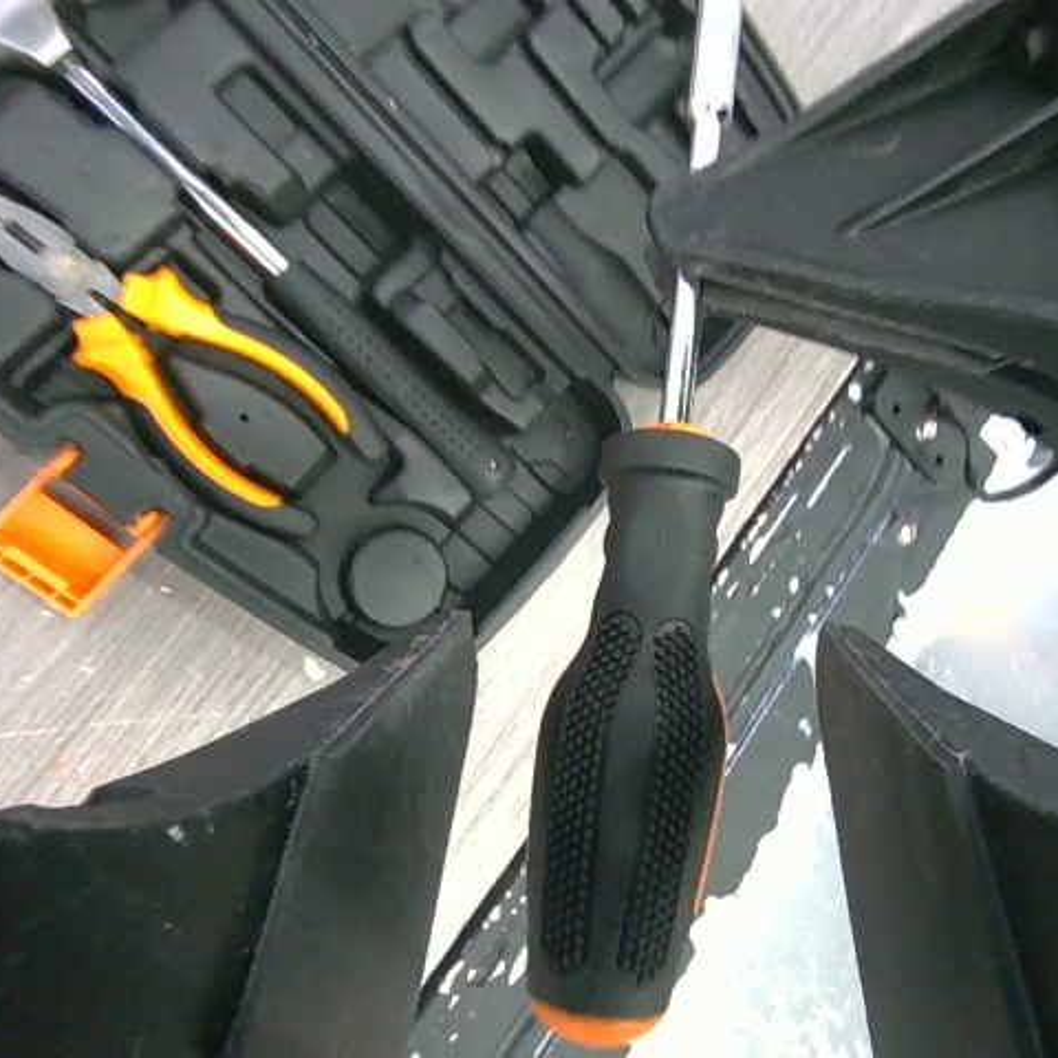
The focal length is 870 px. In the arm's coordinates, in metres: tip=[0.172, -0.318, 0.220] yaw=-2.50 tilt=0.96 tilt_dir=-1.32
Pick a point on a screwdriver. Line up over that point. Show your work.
Screwdriver: at (633, 739)
Going straight down, the gripper lands at: (642, 631)
Error right in the image ≈ -0.011 m
Error up in the image ≈ -0.013 m
Image right, in the arm's axes = (cos(yaw), sin(yaw)) = (cos(-2.50), sin(-2.50)) = (-0.801, -0.598)
Image up, in the arm's axes = (-sin(yaw), cos(yaw)) = (0.598, -0.801)
Move = error right × image right + error up × image up = -0.011 × (-0.801, -0.598) + (-0.013) × (0.598, -0.801) = (0.001, 0.017) m
New position = tip + move = (0.172, -0.318) + (0.001, 0.017) = (0.173, -0.301) m
Distance to move = √(0.001² + 0.017²) = 0.017 m
Lined up before the move (within 0.02 m)? 0.017 < 0.02, so yes
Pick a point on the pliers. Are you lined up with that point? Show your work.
Pliers: at (113, 307)
Going straight down, the gripper lands at: (642, 631)
Error right in the image ≈ -0.090 m
Error up in the image ≈ 0.082 m
Image right, in the arm's axes = (cos(yaw), sin(yaw)) = (cos(-2.50), sin(-2.50)) = (-0.801, -0.598)
Image up, in the arm's axes = (-sin(yaw), cos(yaw)) = (0.598, -0.801)
Move = error right × image right + error up × image up = -0.090 × (-0.801, -0.598) + 0.082 × (0.598, -0.801) = (0.121, -0.012) m
New position = tip + move = (0.172, -0.318) + (0.121, -0.012) = (0.293, -0.330) m
Distance to move = √(0.121² + (-0.012)²) = 0.122 m
Lined up (within 0.02 m)? 0.122 ≥ 0.02, so no
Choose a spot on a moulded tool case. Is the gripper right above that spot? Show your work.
Moulded tool case: at (457, 155)
Going straight down, the gripper lands at: (642, 631)
Error right in the image ≈ 0.015 m, after correcting for the viewing angle (in raw pixels, the point is left of the landing spot)
Error up in the image ≈ 0.147 m
Image right, in the arm's axes = (cos(yaw), sin(yaw)) = (cos(-2.50), sin(-2.50)) = (-0.801, -0.598)
Image up, in the arm's axes = (-sin(yaw), cos(yaw)) = (0.598, -0.801)
Move = error right × image right + error up × image up = 0.015 × (-0.801, -0.598) + 0.147 × (0.598, -0.801) = (0.076, -0.127) m
New position = tip + move = (0.172, -0.318) + (0.076, -0.127) = (0.248, -0.445) m
Distance to move = √(0.076² + (-0.127)²) = 0.148 m
Lined up (within 0.02 m)? 0.148 ≥ 0.02, so no
